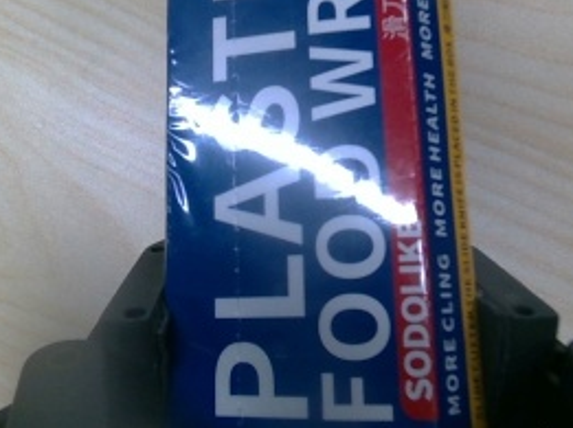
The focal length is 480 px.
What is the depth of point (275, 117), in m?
0.068
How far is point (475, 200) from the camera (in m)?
0.124
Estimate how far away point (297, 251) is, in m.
0.064
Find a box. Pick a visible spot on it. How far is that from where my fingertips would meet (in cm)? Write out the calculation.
Where the fingertips would meet: at (300, 271), depth ≈ 11.2 cm
Box: at (326, 407), depth ≈ 6.0 cm
Forward = object depth - fingertip depth = 6.0 - 11.2 = -5.2 cm
Right of the fingertips ≈ -0.1 cm
Down from the fingertips ≈ 1.4 cm
Distance = √(forward² + right² + down²) = √((-5.2)² + (-0.1)² + 1.4²) = 5.4 cm
